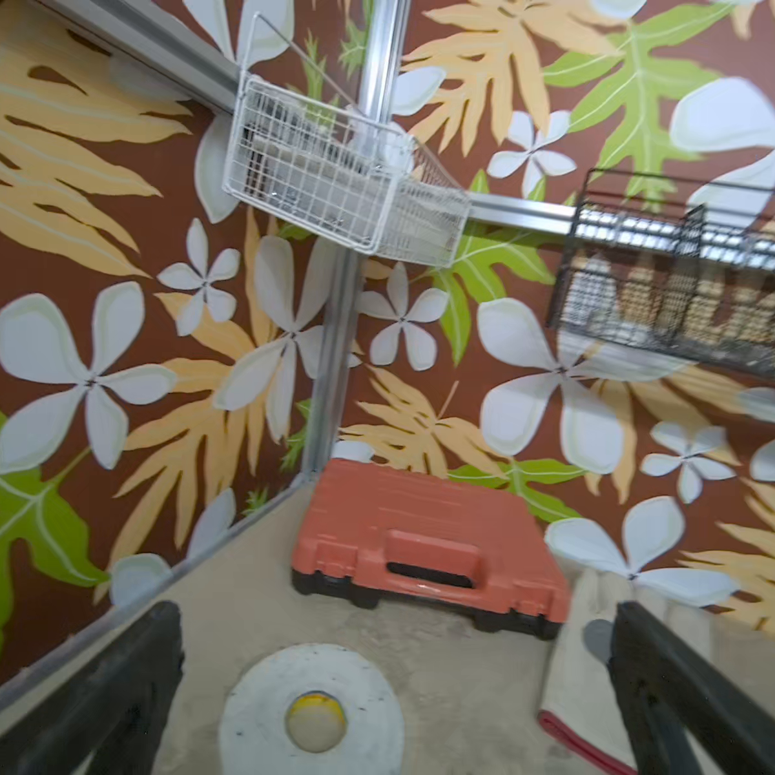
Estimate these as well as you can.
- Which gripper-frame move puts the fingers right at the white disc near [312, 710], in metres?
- Left: 0.058 metres; down: 0.237 metres; forward: 0.110 metres.
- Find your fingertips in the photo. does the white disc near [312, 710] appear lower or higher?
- Lower.
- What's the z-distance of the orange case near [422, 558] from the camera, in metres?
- 0.424 metres.
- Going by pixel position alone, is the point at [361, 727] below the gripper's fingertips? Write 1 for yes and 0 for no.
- 1.
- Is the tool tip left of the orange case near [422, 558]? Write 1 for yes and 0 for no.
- 1
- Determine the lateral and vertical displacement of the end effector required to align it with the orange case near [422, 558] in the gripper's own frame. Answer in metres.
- Right: 0.026 metres; down: 0.246 metres.
